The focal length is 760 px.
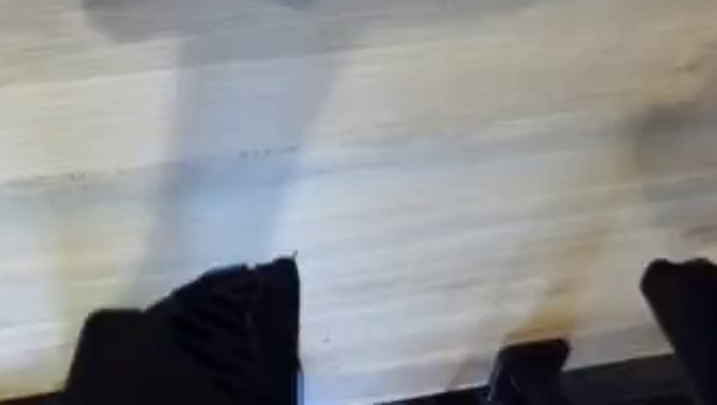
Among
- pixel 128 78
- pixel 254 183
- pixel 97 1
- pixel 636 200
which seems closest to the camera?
pixel 97 1

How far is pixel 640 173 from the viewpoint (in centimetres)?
40.6

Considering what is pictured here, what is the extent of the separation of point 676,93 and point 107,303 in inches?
11.48

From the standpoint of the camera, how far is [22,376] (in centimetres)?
39.4

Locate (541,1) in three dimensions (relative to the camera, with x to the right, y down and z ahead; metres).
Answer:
(0.073, -0.081, 0.317)

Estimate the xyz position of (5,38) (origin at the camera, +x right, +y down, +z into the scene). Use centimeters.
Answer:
(-12.7, -5.9, 26.8)

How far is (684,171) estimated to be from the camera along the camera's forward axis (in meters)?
0.413

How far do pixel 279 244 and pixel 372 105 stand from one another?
0.289 ft

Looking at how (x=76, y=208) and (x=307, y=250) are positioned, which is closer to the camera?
(x=76, y=208)

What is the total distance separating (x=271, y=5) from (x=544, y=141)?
0.508 ft

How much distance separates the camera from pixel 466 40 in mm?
321

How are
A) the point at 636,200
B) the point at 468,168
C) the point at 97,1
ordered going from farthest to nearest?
the point at 636,200 > the point at 468,168 > the point at 97,1

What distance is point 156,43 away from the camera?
0.285 metres

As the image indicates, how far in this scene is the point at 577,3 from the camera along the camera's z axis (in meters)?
0.323

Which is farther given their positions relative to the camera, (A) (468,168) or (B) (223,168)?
(A) (468,168)

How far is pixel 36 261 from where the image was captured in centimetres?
34.2

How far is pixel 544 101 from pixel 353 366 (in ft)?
0.656

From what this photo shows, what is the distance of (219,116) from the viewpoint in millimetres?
315

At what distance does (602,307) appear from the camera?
484mm

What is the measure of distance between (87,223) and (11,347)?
95mm

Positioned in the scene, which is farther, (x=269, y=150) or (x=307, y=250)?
(x=307, y=250)

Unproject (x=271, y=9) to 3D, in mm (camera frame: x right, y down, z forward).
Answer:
(-33, -73, 289)

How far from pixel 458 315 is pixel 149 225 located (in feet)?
0.647
